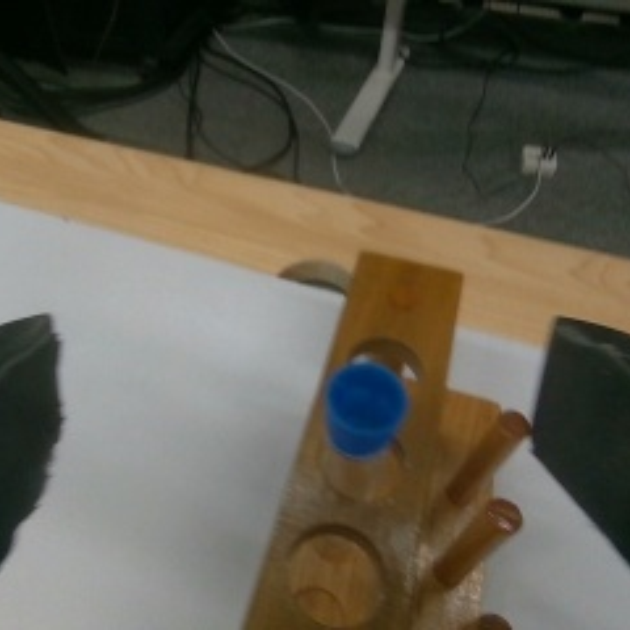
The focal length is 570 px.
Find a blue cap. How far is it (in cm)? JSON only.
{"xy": [368, 397], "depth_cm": 11.7}
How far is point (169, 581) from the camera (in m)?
0.213
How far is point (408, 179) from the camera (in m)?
1.304
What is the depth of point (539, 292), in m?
0.314
